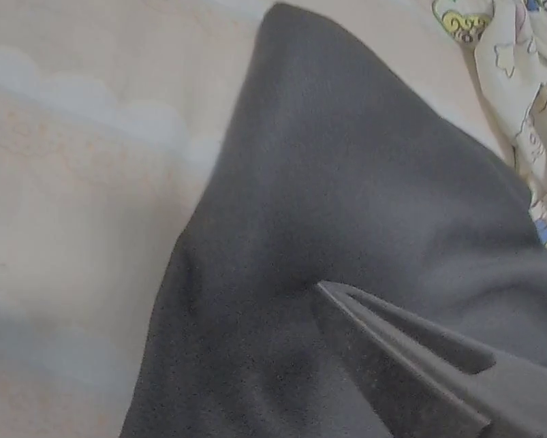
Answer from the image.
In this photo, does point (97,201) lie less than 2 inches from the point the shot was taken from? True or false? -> False
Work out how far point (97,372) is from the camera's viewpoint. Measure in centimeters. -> About 9.4 centimeters.
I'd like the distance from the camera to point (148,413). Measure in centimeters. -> Estimated at 9.5 centimeters.
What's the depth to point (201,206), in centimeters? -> Somewhere near 11.8 centimeters.
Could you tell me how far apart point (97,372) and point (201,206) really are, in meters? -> Around 0.061 meters, point to point.
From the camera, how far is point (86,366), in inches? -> It's roughly 3.7 inches from the lens.
